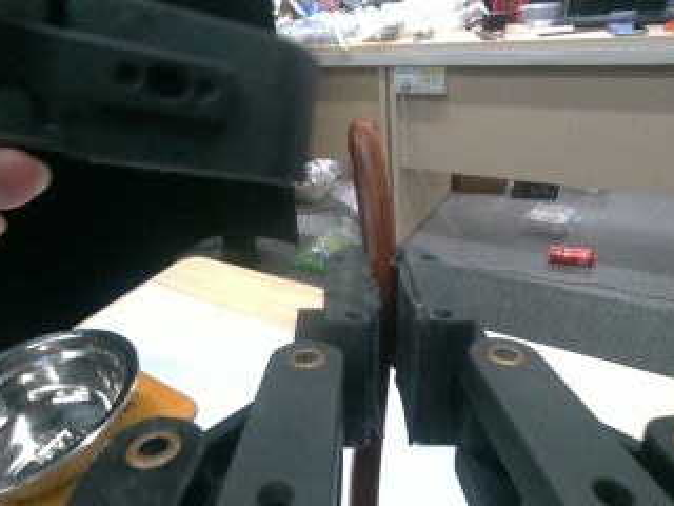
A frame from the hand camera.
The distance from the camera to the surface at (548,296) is 1.48 meters.
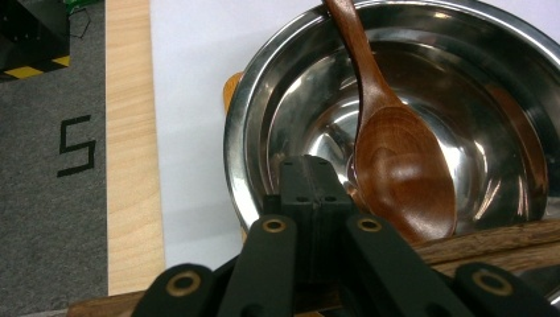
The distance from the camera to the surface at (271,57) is 0.12 meters.
